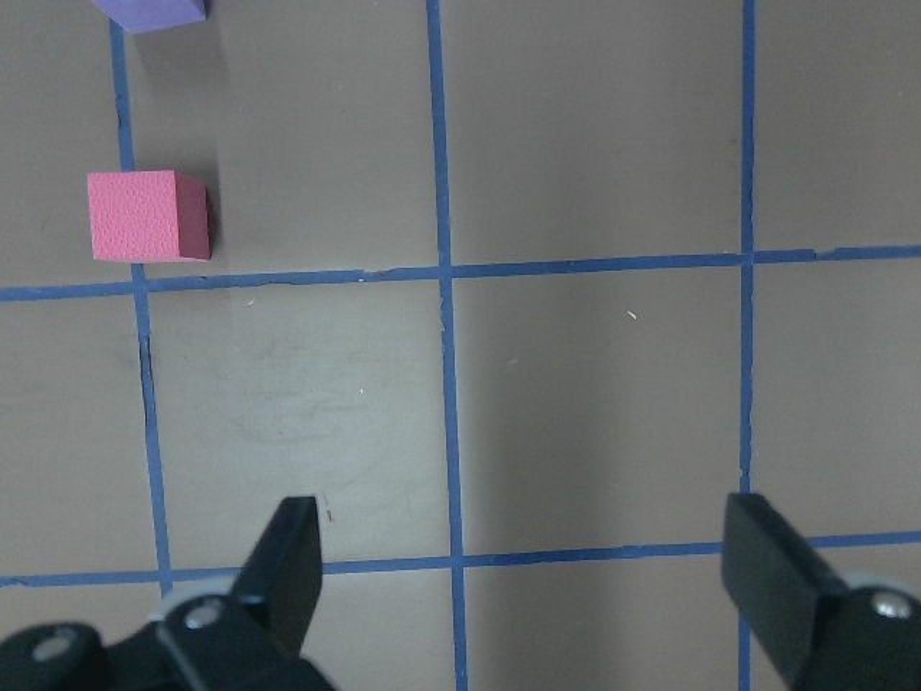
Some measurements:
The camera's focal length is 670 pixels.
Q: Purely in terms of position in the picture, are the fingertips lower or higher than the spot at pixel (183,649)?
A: higher
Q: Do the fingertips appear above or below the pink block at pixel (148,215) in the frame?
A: below
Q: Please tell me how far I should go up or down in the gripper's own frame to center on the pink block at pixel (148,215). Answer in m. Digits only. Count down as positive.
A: -0.062
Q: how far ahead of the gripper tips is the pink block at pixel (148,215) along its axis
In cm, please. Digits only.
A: 31.8
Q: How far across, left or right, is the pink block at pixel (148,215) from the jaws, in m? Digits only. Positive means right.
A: -0.241
